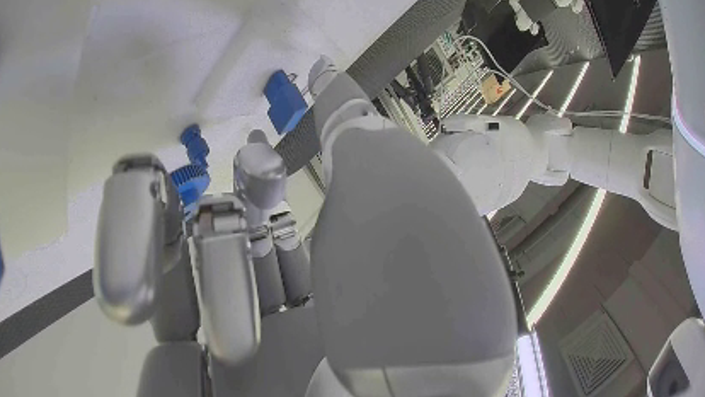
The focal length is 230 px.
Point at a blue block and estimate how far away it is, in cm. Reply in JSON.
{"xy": [288, 108], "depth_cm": 13.1}
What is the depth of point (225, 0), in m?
0.076
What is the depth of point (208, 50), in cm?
9.0
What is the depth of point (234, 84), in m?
0.115
